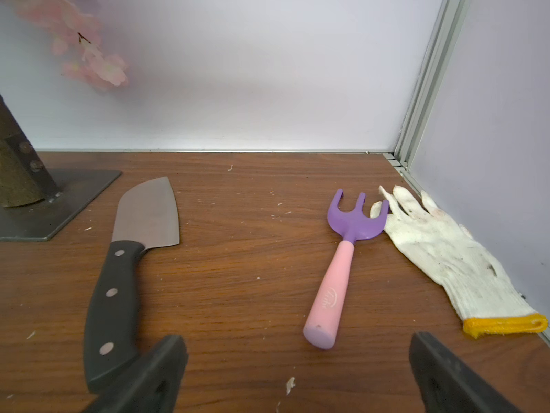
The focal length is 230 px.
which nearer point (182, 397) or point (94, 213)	point (182, 397)
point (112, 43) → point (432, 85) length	22 inches
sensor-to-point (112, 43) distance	15 inches
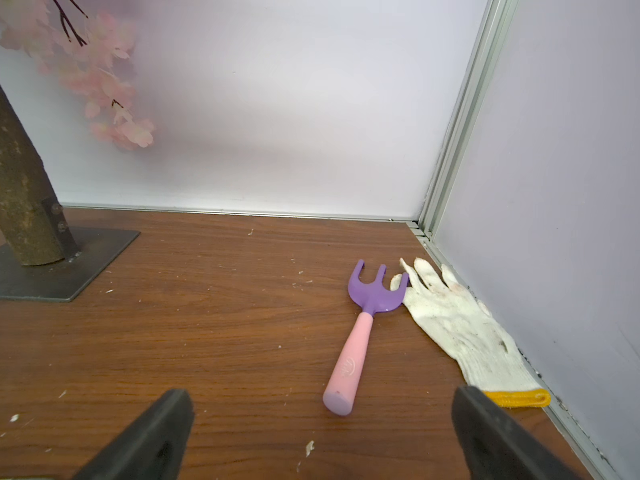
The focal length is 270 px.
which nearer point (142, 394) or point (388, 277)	point (142, 394)
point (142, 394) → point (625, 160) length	20 inches
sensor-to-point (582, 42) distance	13 inches
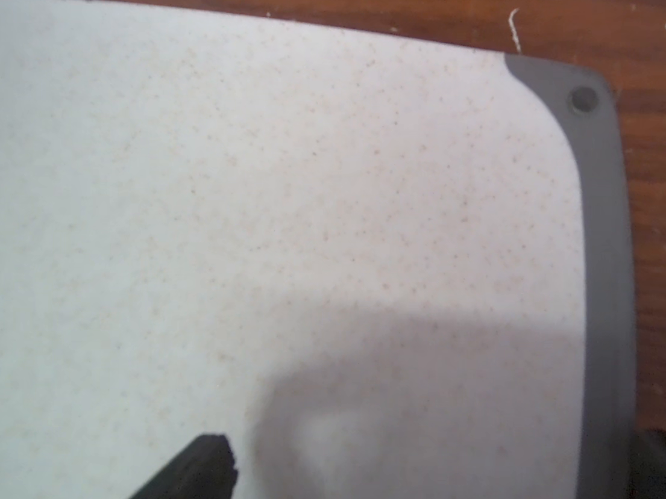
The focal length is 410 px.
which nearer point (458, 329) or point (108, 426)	point (458, 329)
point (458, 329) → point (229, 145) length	3 inches
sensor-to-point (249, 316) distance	5 inches
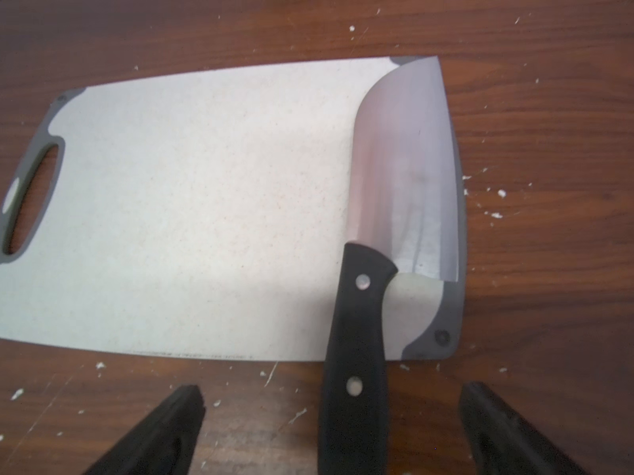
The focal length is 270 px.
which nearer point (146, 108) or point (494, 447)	point (494, 447)
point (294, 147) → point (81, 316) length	8 inches
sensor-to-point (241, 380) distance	6 inches
